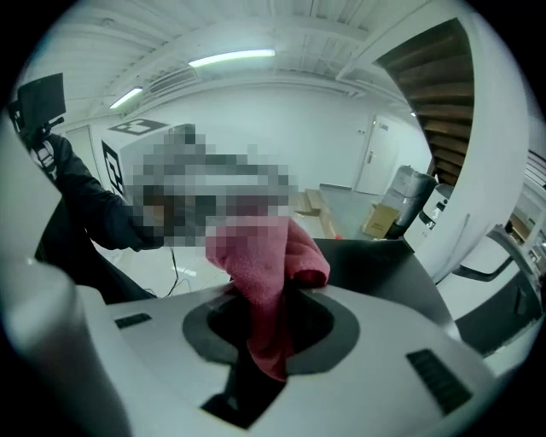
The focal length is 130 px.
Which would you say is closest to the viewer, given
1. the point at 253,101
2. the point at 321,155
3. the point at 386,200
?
the point at 386,200

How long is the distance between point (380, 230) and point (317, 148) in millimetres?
2149

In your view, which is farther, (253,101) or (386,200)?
(253,101)

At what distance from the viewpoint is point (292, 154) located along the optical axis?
2.82 metres

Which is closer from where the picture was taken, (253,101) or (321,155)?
(253,101)

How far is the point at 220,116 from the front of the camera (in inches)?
94.66

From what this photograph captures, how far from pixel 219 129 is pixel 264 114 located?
108.6cm

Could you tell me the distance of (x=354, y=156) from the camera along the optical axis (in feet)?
8.70

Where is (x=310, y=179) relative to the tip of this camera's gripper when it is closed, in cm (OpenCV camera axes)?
(99.6, -97.0, 302.2)

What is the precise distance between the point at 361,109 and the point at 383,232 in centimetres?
265.9

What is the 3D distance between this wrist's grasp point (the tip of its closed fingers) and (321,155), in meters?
3.25

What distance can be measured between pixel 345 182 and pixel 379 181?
99.8cm

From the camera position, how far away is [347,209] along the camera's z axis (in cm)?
233.1

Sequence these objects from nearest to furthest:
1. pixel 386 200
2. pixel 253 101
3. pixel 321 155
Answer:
pixel 386 200 → pixel 253 101 → pixel 321 155

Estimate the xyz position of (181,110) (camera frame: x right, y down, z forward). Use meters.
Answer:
(-2.244, -2.635, 2.287)

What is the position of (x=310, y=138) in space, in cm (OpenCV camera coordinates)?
(87.4, -172.8, 257.5)

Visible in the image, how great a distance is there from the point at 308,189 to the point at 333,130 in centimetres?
154.8

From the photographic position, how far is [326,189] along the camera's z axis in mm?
3172

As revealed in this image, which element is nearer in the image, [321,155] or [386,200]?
[386,200]

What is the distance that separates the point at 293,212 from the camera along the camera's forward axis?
2.59 meters

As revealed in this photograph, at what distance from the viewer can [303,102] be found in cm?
214.4

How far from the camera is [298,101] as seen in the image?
2.14 m

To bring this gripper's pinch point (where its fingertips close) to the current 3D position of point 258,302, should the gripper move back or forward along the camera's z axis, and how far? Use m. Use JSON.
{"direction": "back", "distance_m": 0.031}

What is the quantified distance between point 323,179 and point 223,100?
9.981 feet

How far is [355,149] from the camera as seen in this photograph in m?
2.56

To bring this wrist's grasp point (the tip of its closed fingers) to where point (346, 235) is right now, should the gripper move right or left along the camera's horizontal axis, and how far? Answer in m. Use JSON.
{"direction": "right", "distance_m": 1.103}

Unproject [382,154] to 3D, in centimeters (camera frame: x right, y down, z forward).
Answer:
(278.5, -154.4, 244.2)
